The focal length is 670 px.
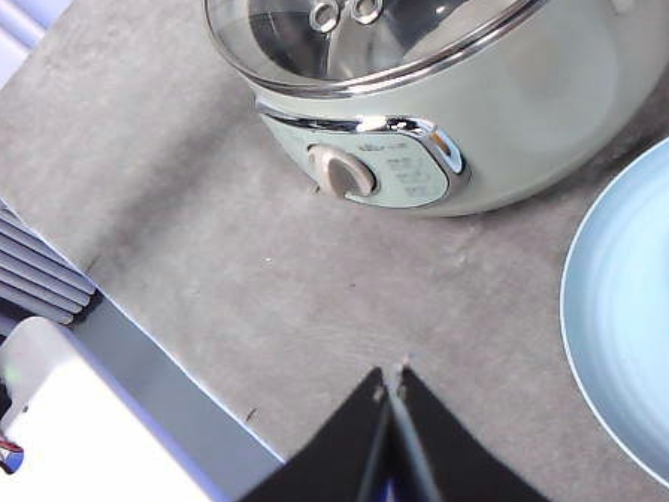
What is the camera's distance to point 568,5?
27.8 cm

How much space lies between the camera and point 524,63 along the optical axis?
0.948 feet

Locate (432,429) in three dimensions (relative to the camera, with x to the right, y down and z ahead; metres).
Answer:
(0.015, 0.027, 0.101)

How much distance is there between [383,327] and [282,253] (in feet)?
0.34

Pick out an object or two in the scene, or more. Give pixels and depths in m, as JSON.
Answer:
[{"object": "plate", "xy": [633, 332], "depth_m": 0.319}]

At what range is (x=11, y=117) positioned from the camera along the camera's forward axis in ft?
2.42

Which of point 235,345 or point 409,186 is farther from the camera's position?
point 235,345

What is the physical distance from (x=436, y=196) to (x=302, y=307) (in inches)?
5.24

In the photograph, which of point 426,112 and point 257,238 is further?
point 257,238

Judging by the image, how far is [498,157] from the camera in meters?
0.33

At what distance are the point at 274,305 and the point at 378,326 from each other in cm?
8.2

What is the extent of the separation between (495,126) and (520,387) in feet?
0.44

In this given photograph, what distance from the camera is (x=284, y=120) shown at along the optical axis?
349 millimetres

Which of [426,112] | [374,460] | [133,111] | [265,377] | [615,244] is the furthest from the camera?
[133,111]

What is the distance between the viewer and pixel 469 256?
39.1cm

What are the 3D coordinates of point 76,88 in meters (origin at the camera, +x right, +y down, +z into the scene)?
(-0.254, -0.161, 0.698)

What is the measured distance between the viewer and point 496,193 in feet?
1.16

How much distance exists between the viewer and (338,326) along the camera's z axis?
0.41 meters
